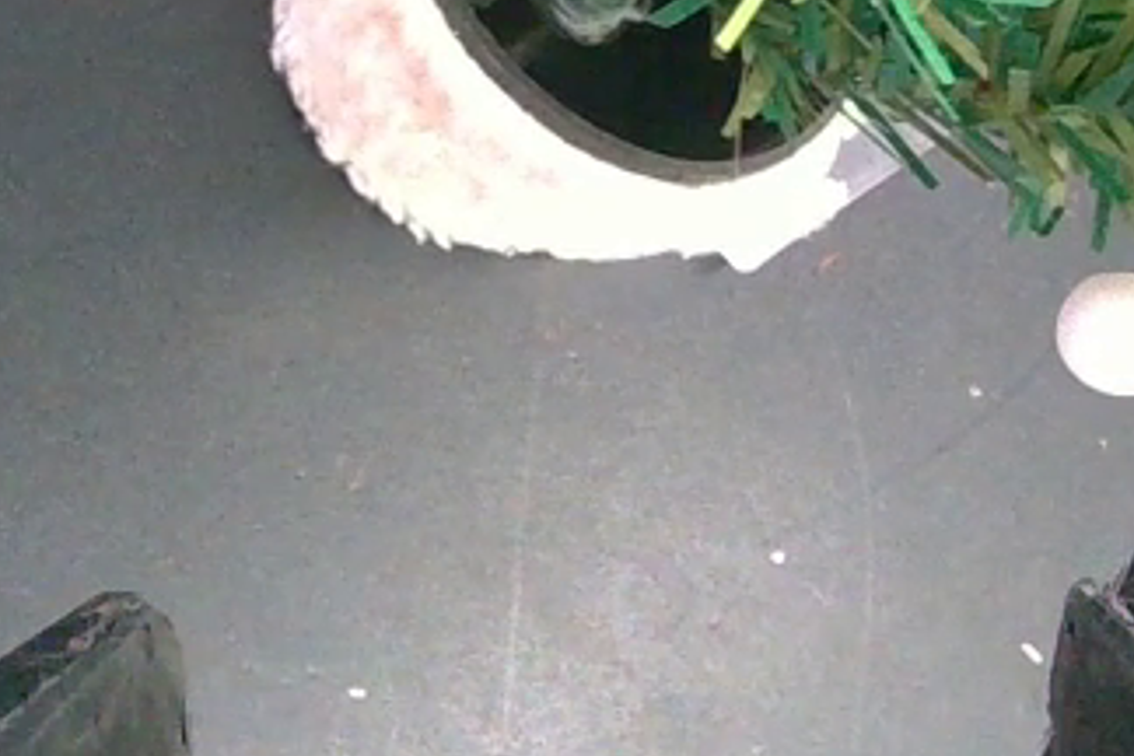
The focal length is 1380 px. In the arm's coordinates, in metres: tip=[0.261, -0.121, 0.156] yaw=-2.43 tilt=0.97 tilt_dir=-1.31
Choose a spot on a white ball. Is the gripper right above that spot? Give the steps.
White ball: pixel (1132, 327)
Going straight down, the gripper lands at: (118, 719)
Error right in the picture ~ 0.086 m
Error up in the picture ~ 0.045 m
Picture right, in the arm's axes = (cos(yaw), sin(yaw)) = (cos(-2.43), sin(-2.43)) = (-0.757, -0.653)
Picture up, in the arm's axes = (-sin(yaw), cos(yaw)) = (0.653, -0.757)
Move = error right * picture right + error up * picture up = 0.086 * (-0.757, -0.653) + 0.045 * (0.653, -0.757) = (-0.036, -0.090) m
Goal = tip + move = (0.261, -0.121) + (-0.036, -0.090) = (0.225, -0.211) m
Distance to move = sqrt((-0.036)**2 + (-0.090)**2) = 0.097 m
Lined up (within 0.02 m)? 0.097 >= 0.02, so no
